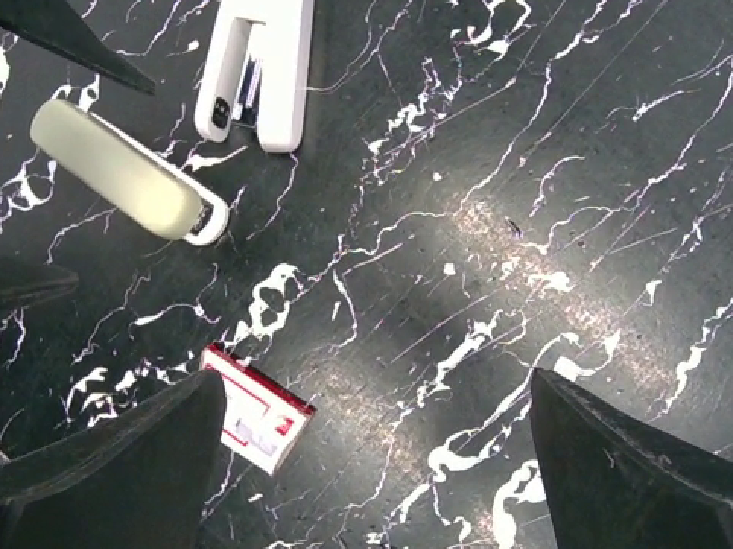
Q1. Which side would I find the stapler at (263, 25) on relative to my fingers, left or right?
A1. left

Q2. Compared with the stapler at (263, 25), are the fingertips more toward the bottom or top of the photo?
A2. bottom

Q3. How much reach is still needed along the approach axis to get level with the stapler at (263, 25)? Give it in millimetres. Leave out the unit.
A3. 220

